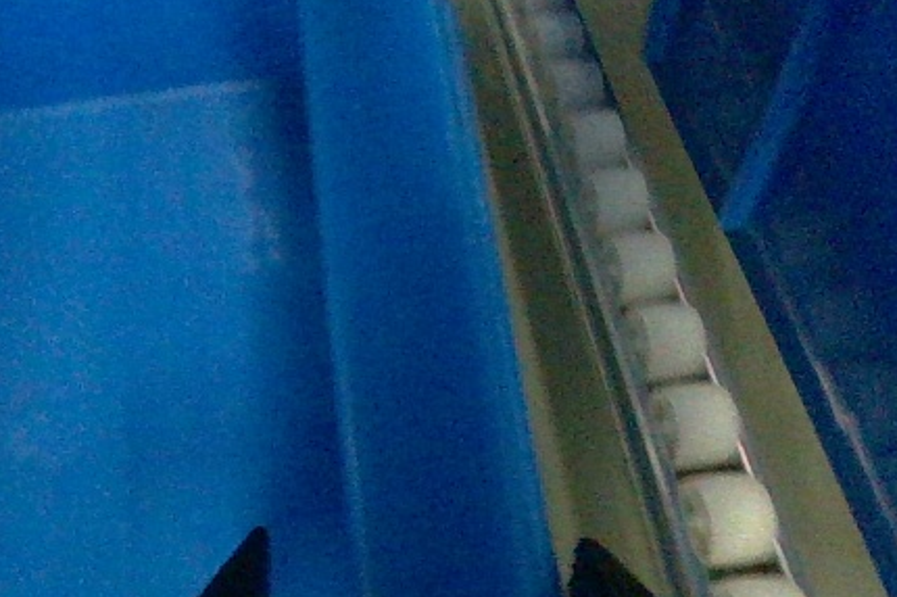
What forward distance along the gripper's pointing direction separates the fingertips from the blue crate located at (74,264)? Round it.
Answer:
The blue crate located at (74,264) is 16cm ahead.
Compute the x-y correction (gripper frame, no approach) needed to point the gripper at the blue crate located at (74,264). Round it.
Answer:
In the tool frame, pointing the fingers straight at the blue crate located at (74,264) calls for a shift of 9cm to the left and 4cm down.
